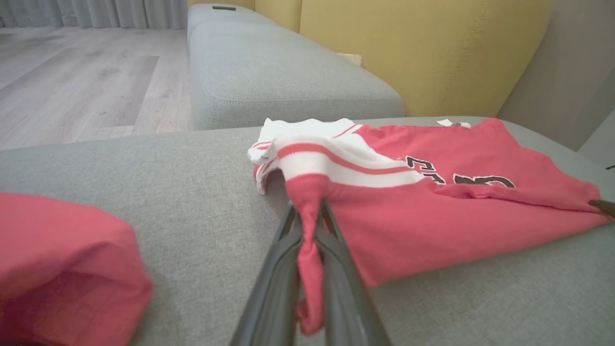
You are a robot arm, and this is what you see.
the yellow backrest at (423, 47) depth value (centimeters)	64
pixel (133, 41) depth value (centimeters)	214
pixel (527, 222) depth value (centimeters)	19
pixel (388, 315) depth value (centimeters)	14
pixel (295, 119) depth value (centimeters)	54
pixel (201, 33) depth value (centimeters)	97
